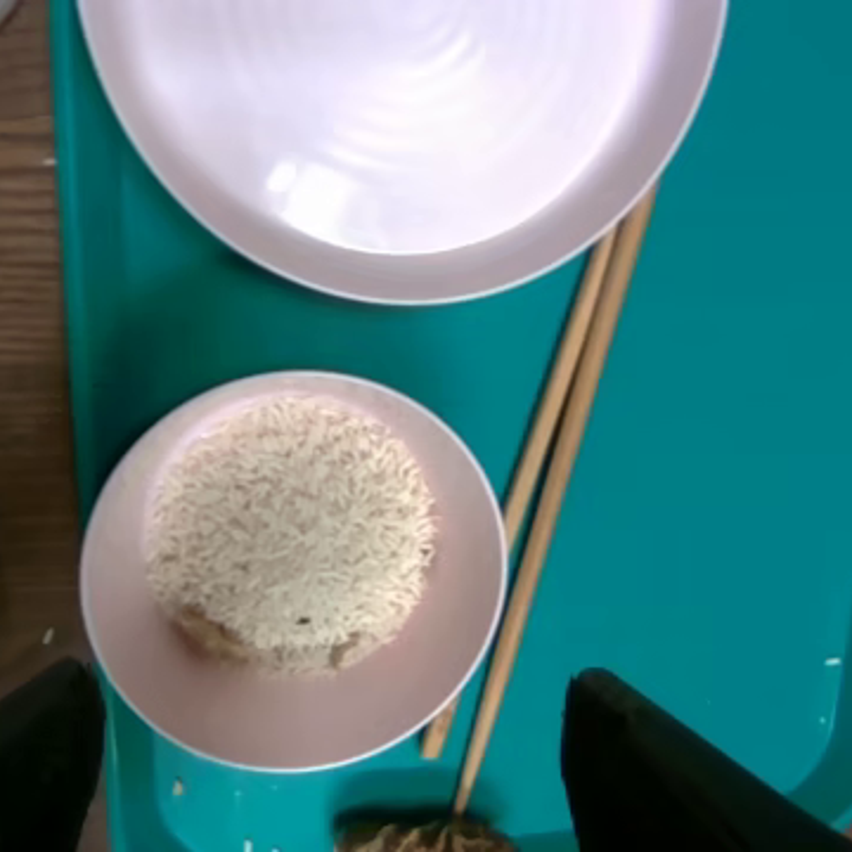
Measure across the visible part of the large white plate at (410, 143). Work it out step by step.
True span ≈ 15.7 cm
Edges: (140, 151), (673, 151)
Span in pixels = 673 − 140 = 533 px
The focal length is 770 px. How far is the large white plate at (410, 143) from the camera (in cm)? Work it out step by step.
Depth = focal length × true span ÷ span in pixels = 770 × 15.7 ÷ 533 = 22.7 cm
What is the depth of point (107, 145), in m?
0.225
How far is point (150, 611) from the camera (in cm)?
24.2
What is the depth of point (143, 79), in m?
0.216
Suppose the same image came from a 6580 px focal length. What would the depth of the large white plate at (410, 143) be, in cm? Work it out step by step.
Depth = focal length × true span ÷ span in pixels = 6580 × 15.7 ÷ 533 = 193.8 cm
